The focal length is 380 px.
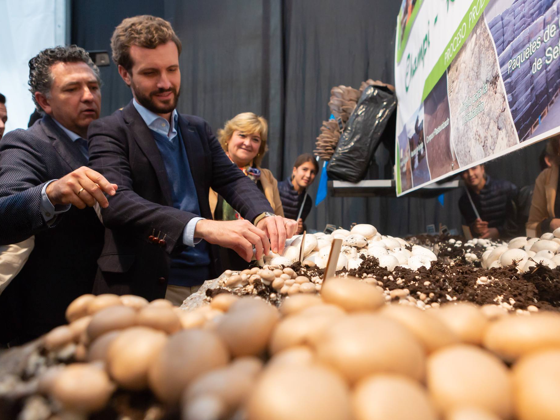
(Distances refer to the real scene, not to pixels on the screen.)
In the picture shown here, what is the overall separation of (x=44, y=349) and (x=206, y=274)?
0.98 meters

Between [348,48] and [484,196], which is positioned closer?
[484,196]

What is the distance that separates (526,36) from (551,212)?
0.39 meters

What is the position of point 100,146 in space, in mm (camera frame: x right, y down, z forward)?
(-521, -184, 1110)

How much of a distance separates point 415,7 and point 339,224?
1.95 metres

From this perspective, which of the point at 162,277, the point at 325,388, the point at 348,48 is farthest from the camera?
the point at 348,48

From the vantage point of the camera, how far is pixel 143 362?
0.92ft

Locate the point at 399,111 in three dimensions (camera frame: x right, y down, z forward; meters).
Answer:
(0.72, -0.59, 2.22)

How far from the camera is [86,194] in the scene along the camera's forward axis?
2.70 feet

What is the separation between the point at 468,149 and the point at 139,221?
0.92 meters

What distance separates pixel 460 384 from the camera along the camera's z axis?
0.80 ft

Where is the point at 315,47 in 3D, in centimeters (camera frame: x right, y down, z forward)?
(31, -143, 328)

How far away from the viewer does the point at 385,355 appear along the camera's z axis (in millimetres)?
248

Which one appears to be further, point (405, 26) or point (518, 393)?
point (405, 26)

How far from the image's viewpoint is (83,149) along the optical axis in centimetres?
134

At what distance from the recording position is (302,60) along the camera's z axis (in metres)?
3.31

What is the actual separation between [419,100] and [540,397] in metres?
1.62

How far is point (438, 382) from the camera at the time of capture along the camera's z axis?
249 mm

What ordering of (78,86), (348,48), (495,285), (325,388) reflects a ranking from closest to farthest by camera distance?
(325,388) → (495,285) → (78,86) → (348,48)

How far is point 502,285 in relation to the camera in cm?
71

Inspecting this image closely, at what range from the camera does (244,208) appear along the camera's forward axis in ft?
4.25

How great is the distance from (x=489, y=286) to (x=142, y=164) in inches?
38.2

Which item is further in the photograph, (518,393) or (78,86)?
(78,86)
